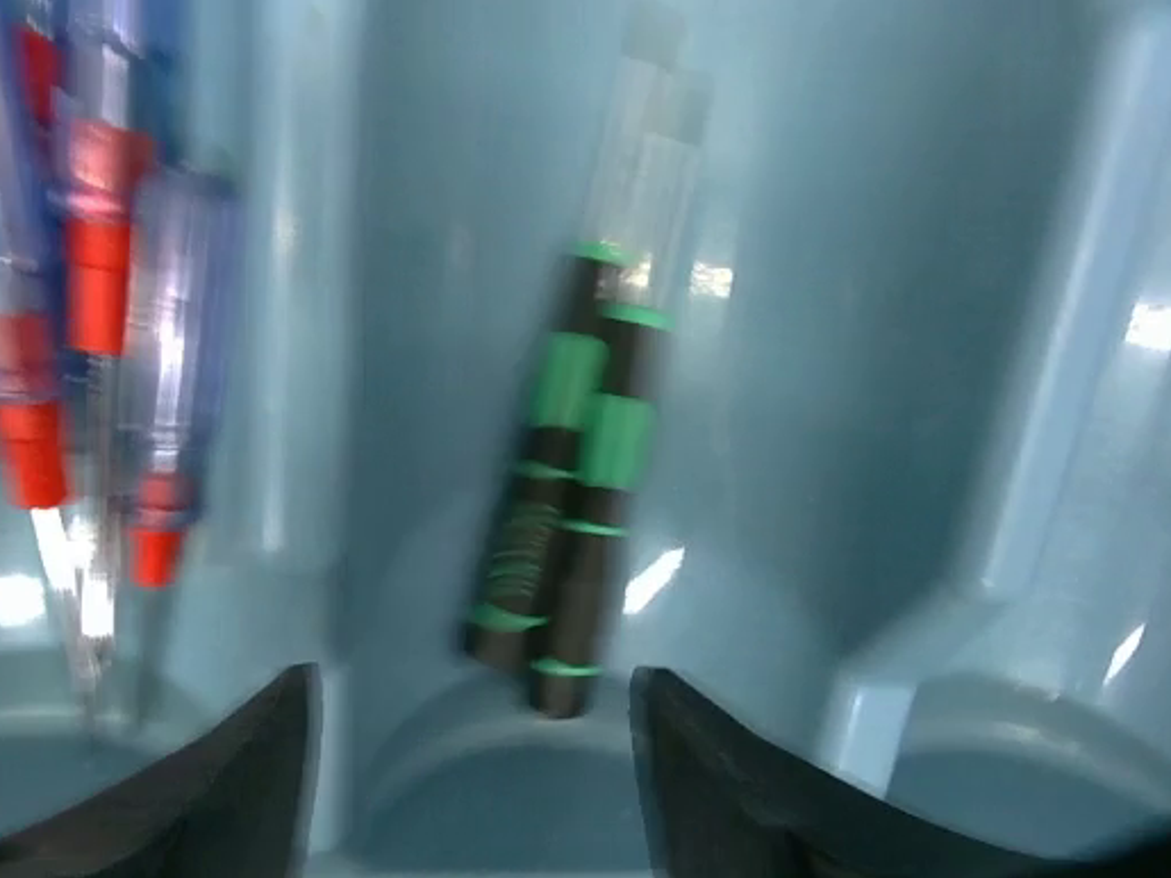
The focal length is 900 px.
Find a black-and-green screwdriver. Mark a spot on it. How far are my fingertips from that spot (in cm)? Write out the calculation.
Where the fingertips would meet: at (474, 688), depth ≈ 14.9 cm
Black-and-green screwdriver: at (619, 426), depth ≈ 20.2 cm
Forward = object depth - fingertip depth = 20.2 - 14.9 = 5.3 cm
Right of the fingertips ≈ 3.2 cm
Down from the fingertips ≈ -5.1 cm
Distance = sqrt(forward^2 + right^2 + down^2) = sqrt(5.3^2 + 3.2^2 + (-5.1)^2) = 8.0 cm
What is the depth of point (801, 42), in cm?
17.9
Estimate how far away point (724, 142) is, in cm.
18.5
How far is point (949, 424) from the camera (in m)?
0.162
